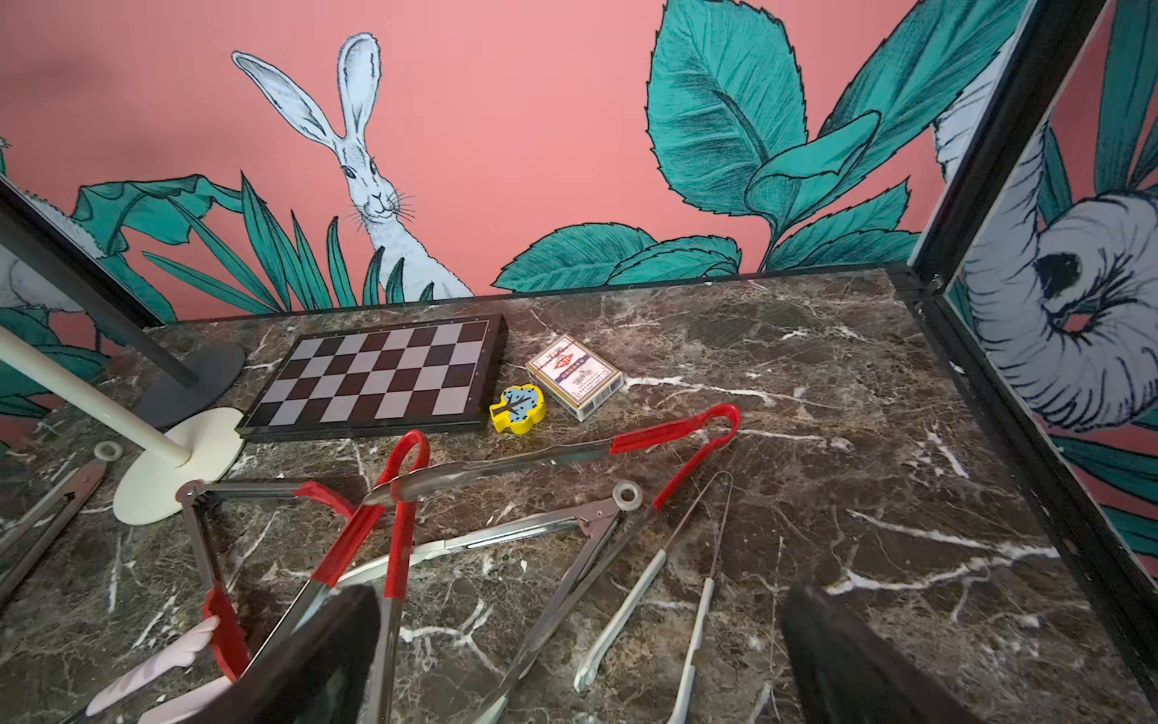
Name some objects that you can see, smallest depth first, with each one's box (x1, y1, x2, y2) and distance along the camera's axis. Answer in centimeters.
1. yellow toy: [489, 384, 545, 435]; 40.5 cm
2. playing card box: [527, 335, 624, 421]; 41.4 cm
3. checkered chess board: [238, 316, 503, 440]; 44.0 cm
4. cream round base stand: [0, 327, 244, 525]; 47.2 cm

